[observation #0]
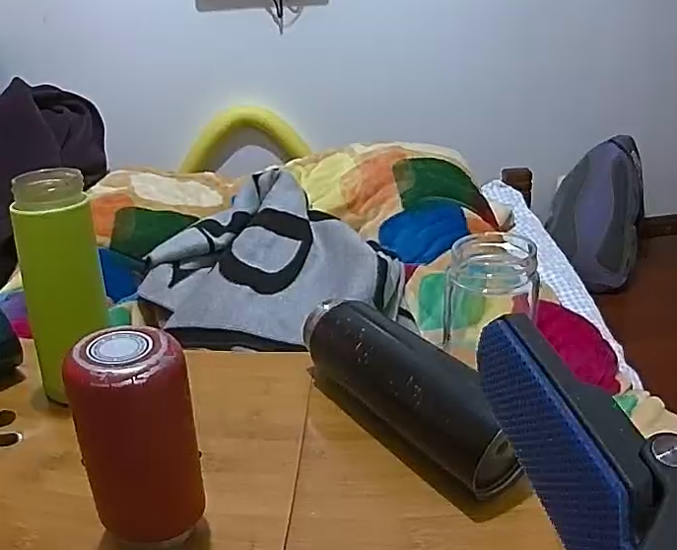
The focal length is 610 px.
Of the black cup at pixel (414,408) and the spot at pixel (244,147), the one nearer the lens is the black cup at pixel (414,408).
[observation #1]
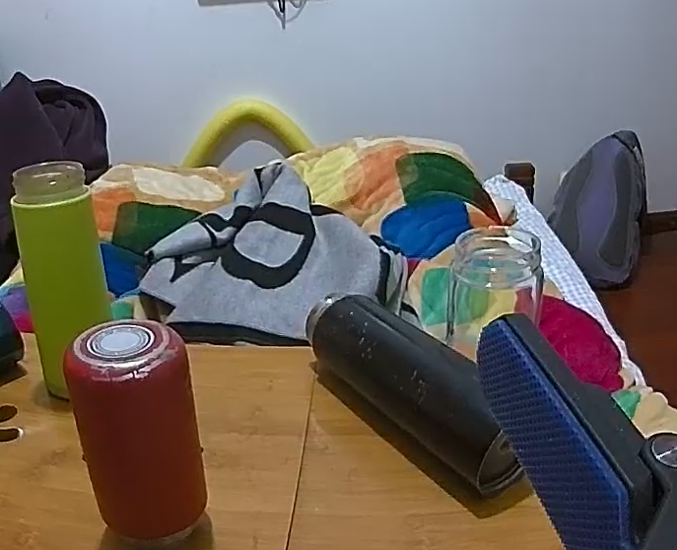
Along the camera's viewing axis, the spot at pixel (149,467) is 0.28 m out.
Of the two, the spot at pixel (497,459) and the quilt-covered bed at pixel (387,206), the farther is the quilt-covered bed at pixel (387,206).
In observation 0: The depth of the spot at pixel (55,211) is 0.39 m.
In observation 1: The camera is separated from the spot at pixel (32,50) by 1.77 m.
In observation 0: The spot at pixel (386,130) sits 1.93 m from the camera.
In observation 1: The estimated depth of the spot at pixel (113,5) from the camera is 1.72 m.
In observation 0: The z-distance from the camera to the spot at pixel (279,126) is 1.90 m.
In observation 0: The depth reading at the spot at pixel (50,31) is 1.75 m.
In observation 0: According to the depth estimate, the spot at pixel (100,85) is 1.84 m from the camera.
